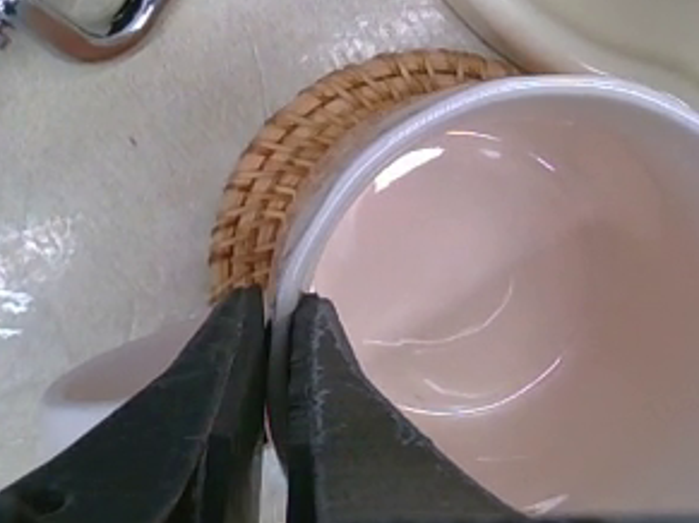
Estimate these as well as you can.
depth at point (44, 65): 22.1 cm
depth to point (419, 325): 21.3 cm
point (570, 238) → point (419, 325) length: 3.9 cm
d(point (87, 495), point (419, 195)): 14.2 cm
point (87, 495) z-depth: 7.5 cm
camera range to point (570, 238): 19.9 cm
